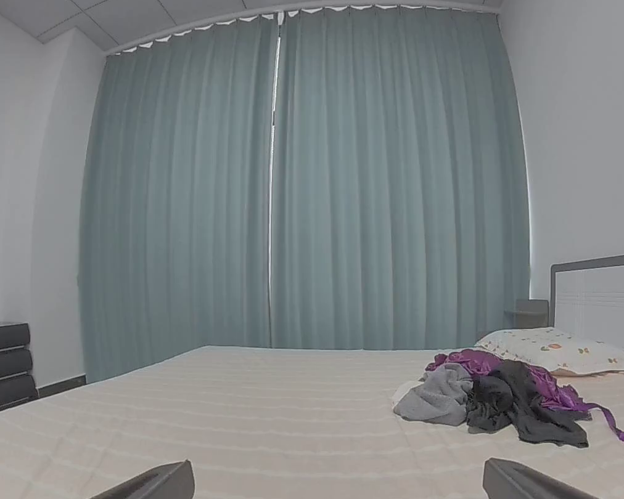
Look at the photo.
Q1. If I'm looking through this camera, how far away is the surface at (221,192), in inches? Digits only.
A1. 85.3

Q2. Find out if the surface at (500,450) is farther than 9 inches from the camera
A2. Yep.

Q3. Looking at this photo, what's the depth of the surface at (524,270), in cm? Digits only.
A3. 180.6

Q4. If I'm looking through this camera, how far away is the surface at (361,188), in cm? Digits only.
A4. 202.8

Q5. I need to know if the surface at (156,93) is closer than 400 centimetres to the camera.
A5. Yep.

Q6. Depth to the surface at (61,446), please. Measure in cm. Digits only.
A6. 46.1

